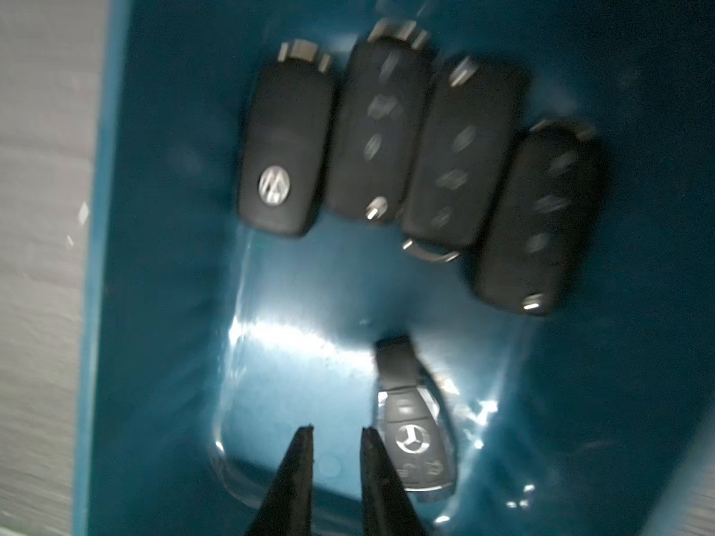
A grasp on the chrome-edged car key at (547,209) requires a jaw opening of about 3 cm.
